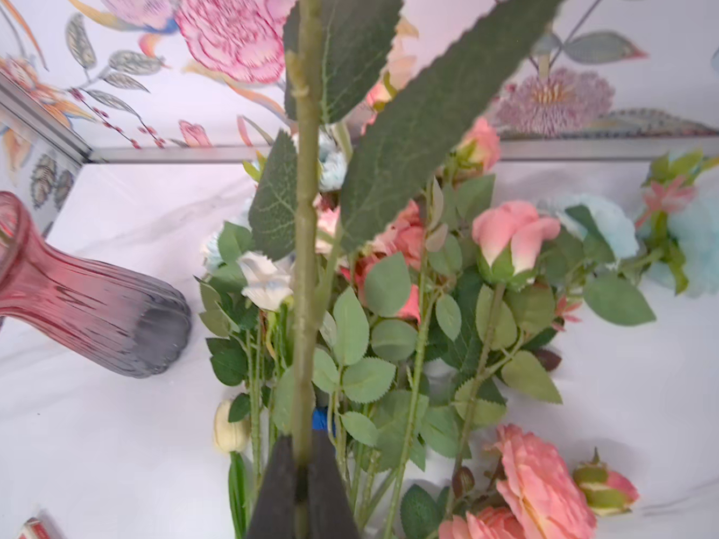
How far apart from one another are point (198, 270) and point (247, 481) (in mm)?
232

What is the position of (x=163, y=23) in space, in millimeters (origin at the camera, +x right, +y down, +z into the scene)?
(-207, -243, 343)

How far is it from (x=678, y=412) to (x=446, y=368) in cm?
15.1

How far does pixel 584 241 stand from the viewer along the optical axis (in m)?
0.297

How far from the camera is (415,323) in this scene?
309 millimetres

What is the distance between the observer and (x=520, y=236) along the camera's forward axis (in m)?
0.292

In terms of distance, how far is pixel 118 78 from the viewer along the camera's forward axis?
1.380 feet

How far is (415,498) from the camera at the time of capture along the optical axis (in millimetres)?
292

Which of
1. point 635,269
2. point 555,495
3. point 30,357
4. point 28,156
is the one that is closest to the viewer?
point 555,495

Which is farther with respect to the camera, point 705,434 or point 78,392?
point 78,392

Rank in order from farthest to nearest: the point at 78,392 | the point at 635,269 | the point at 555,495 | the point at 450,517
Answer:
1. the point at 78,392
2. the point at 635,269
3. the point at 450,517
4. the point at 555,495

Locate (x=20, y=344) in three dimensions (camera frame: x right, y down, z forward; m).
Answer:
(-0.481, 0.100, 0.439)

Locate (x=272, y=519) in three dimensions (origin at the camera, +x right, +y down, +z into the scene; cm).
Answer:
(-1.6, 4.3, 6.6)

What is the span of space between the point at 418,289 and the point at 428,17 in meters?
0.213

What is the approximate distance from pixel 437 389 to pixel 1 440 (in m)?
0.527

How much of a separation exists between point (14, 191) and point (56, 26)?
298mm

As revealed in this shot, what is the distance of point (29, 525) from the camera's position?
13.02 inches

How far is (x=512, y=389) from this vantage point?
1.048 feet

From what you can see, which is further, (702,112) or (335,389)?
(702,112)

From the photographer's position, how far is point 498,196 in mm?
388

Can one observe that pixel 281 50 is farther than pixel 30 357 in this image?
No

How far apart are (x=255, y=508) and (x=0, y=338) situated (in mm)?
640

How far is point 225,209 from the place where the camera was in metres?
0.454
